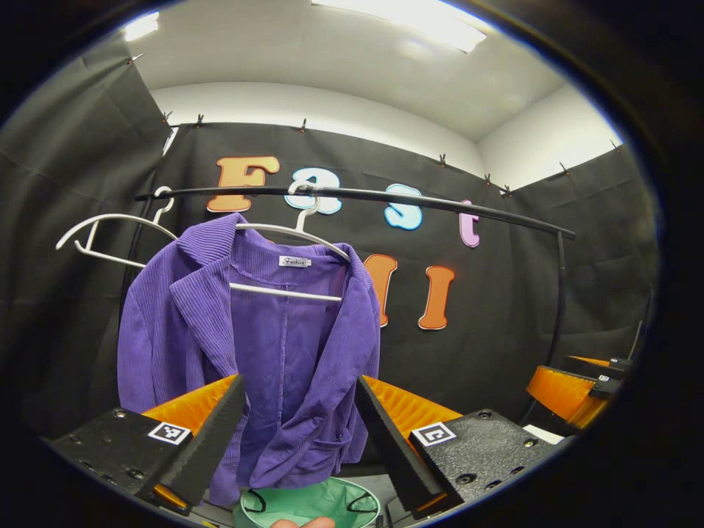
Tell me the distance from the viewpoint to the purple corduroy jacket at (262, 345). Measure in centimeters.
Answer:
32.0
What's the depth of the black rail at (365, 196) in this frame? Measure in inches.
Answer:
13.9
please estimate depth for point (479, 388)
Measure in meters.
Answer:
0.798
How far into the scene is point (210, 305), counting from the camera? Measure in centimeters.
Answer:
21.9
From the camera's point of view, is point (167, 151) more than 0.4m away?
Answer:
yes
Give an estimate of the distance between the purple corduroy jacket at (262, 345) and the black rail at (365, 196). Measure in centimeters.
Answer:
30.7
